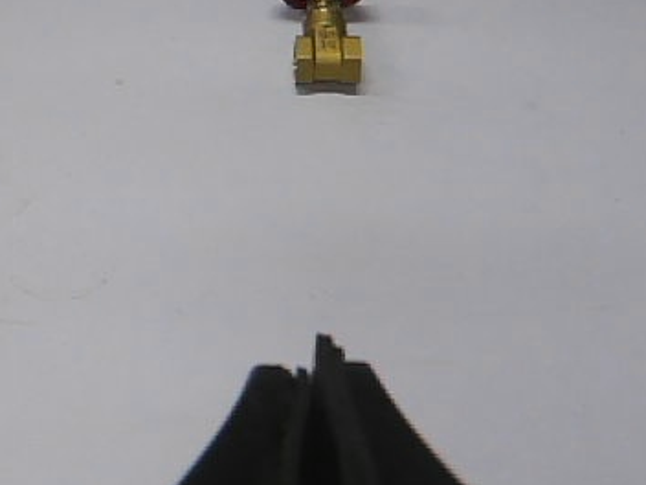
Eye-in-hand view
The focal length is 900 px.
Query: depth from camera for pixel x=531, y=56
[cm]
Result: 48.7
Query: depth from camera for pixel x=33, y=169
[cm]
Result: 41.8
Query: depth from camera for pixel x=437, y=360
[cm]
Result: 36.8
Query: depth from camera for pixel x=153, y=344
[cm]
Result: 36.5
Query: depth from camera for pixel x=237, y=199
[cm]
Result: 41.5
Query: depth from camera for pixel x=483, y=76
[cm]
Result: 47.6
